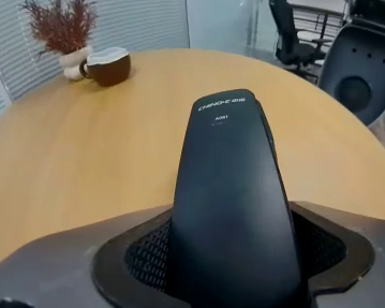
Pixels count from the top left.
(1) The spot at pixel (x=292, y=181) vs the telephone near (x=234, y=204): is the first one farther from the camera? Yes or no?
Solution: Yes.
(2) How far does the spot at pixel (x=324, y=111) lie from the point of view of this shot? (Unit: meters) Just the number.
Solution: 0.190
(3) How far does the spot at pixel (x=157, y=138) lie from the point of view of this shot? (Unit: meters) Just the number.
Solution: 0.199
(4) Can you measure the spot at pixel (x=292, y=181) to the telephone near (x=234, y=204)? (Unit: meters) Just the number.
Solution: 0.086
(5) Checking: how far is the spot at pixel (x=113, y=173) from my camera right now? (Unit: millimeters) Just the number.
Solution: 173
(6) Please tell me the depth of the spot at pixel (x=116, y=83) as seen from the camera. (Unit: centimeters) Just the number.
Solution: 33.2
